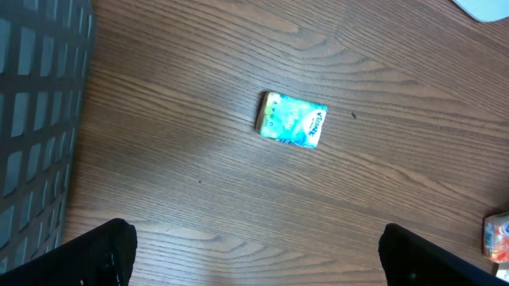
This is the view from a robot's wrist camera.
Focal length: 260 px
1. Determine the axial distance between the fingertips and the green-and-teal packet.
Around 211 mm
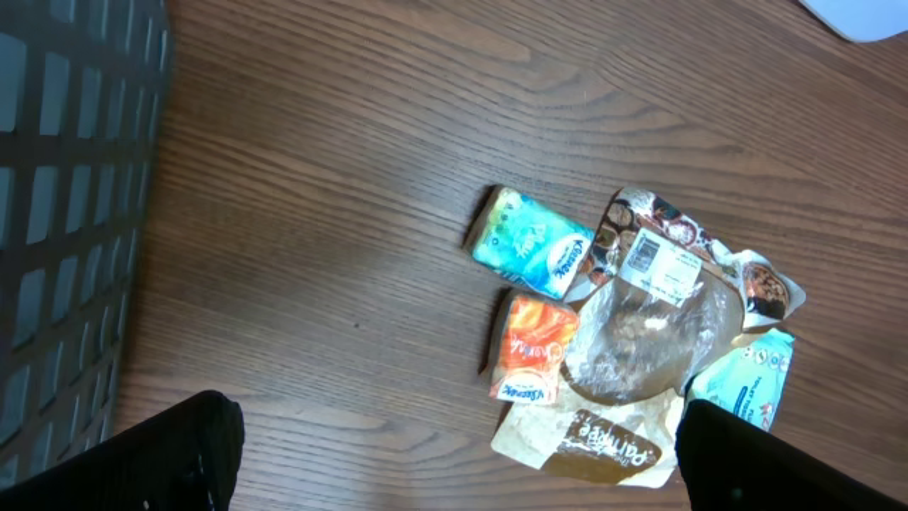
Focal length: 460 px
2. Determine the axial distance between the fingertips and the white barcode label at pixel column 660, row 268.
Around 218 mm
